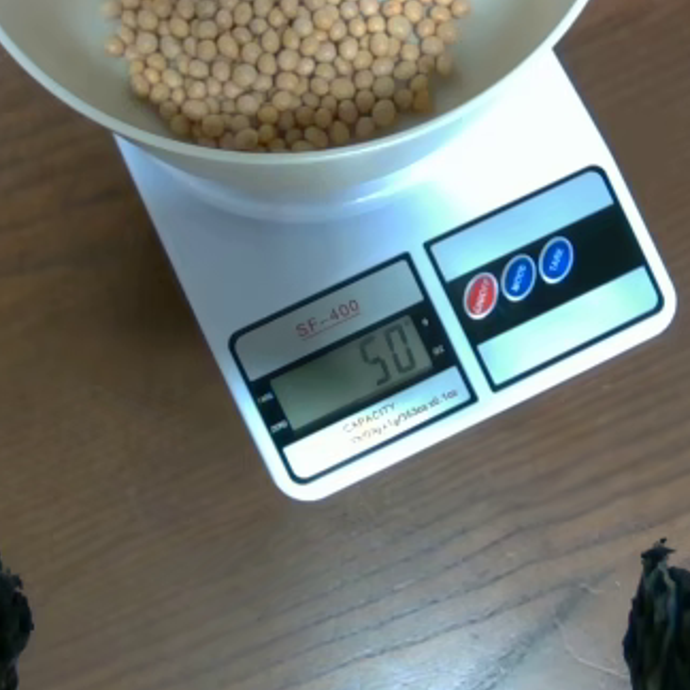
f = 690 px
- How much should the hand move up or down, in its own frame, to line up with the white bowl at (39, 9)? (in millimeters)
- 76 millimetres up
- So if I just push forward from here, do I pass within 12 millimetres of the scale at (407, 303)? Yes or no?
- no
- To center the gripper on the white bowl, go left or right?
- left
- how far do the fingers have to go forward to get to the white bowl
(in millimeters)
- 143 millimetres
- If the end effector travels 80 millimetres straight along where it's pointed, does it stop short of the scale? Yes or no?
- yes
